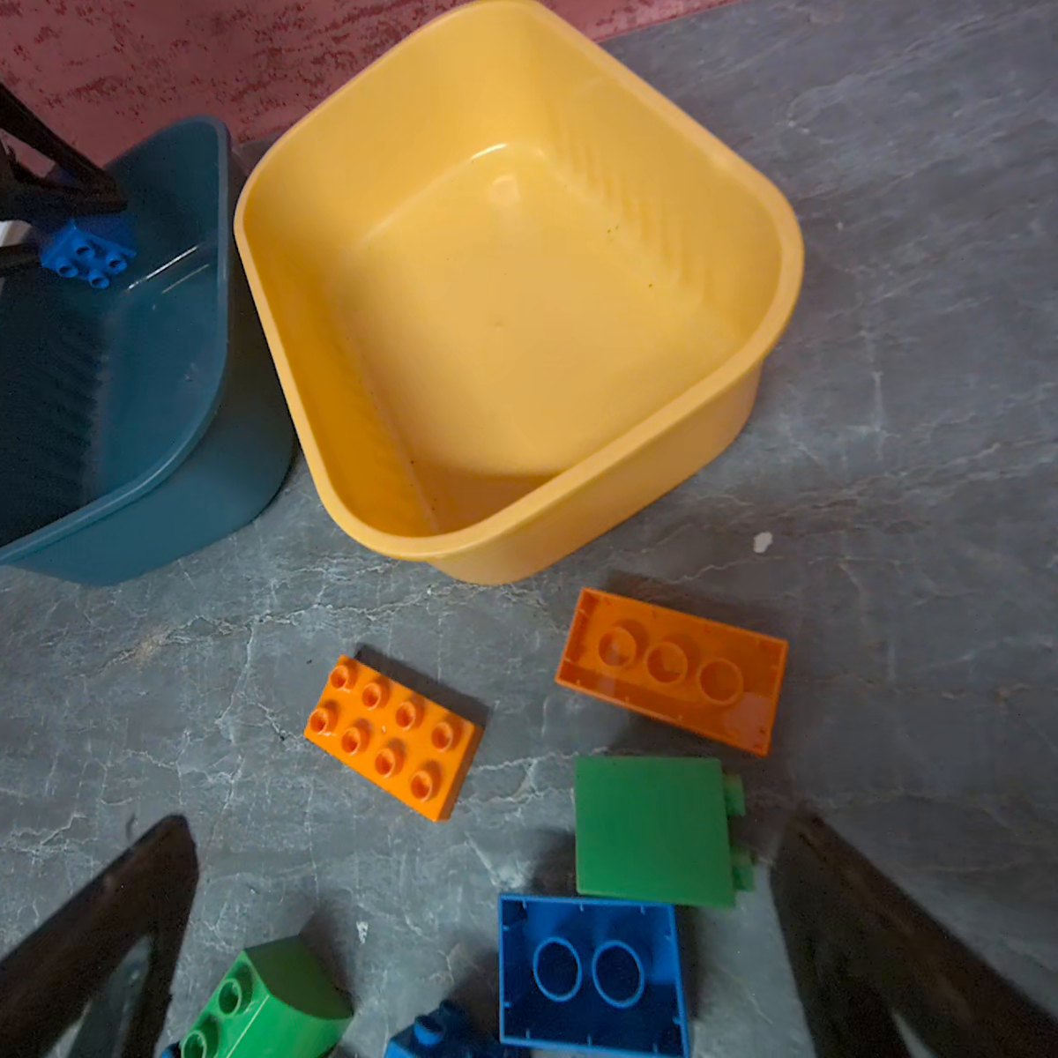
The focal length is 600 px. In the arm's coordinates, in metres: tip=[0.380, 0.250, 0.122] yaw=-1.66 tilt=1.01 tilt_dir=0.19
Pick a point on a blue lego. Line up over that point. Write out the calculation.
Blue lego: pixel (589, 957)
Where the gripper would land: (589, 849)
Offset right in the picture ~ -0.006 m
Offset up in the picture ~ -0.024 m
Picture right, in the arm's axes = (cos(yaw), sin(yaw)) = (cos(-1.66), sin(-1.66)) = (-0.089, -0.996)
Picture up, in the arm's axes = (-sin(yaw), cos(yaw)) = (0.996, -0.089)
Move = offset right * picture right + offset up * picture up = -0.006 * (-0.089, -0.996) + (-0.024) * (0.996, -0.089) = (-0.023, 0.008) m
Goal = tip + move = (0.380, 0.250) + (-0.023, 0.008) = (0.357, 0.258) m
Length of the move = sqrt((-0.023)**2 + 0.008**2) = 0.024 m
Lined up to begin with (within 0.02 m)? 0.024 >= 0.02, so no
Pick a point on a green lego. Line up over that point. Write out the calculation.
Green lego: pixel (654, 806)
Where the gripper would land: (589, 849)
Offset right in the picture ~ 0.018 m
Offset up in the picture ~ 0.010 m
Picture right, in the arm's axes = (cos(yaw), sin(yaw)) = (cos(-1.66), sin(-1.66)) = (-0.089, -0.996)
Picture up, in the arm's axes = (-sin(yaw), cos(yaw)) = (0.996, -0.089)
Move = offset right * picture right + offset up * picture up = 0.018 * (-0.089, -0.996) + 0.010 * (0.996, -0.089) = (0.008, -0.019) m
Goal = tip + move = (0.380, 0.250) + (0.008, -0.019) = (0.388, 0.231) m
Length of the move = sqrt(0.008**2 + (-0.019)**2) = 0.021 m
Lined up to begin with (within 0.02 m)? 0.021 >= 0.02, so no
